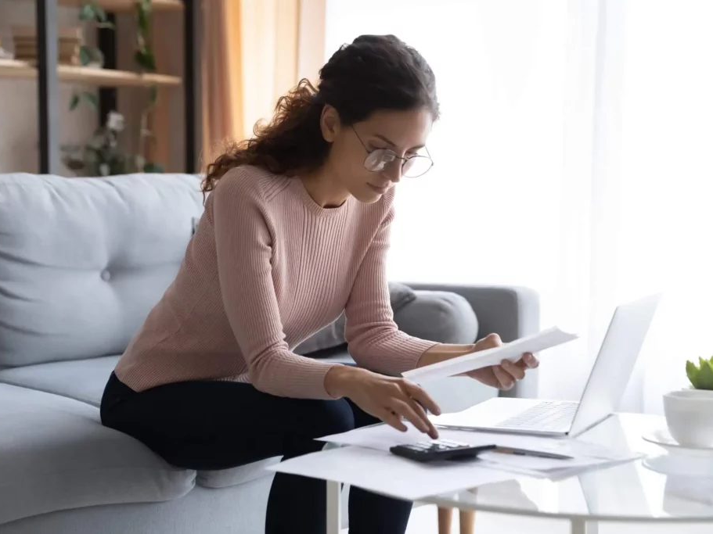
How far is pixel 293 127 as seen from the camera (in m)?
1.50

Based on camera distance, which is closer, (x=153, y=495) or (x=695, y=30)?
(x=153, y=495)

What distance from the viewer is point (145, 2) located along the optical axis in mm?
3206

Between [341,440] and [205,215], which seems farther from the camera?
[205,215]

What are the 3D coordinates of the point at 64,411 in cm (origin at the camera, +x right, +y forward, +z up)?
(-48, 160, -24)

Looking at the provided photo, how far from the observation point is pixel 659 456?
1.17 m

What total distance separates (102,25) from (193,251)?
2006 millimetres

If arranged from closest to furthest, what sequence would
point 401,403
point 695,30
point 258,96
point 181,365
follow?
1. point 401,403
2. point 181,365
3. point 695,30
4. point 258,96

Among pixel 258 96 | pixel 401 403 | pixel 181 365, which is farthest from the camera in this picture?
pixel 258 96

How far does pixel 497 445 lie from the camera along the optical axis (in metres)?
1.10

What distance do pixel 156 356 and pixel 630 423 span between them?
0.70 meters

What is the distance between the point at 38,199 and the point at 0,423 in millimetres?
679

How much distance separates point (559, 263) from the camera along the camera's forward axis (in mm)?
2846

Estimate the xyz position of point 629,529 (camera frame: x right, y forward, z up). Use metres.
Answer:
(0.57, 2.05, -0.55)

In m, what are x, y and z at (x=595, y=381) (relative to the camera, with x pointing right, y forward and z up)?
(0.29, 1.16, -0.14)

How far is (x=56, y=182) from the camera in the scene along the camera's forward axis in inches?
83.3

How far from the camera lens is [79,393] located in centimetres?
177

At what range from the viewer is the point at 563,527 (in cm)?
214

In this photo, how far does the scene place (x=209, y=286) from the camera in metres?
1.45

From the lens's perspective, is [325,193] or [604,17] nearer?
[325,193]

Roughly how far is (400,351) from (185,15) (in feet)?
7.20

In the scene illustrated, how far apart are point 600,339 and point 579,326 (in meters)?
0.08

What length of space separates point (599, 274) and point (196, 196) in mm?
1184
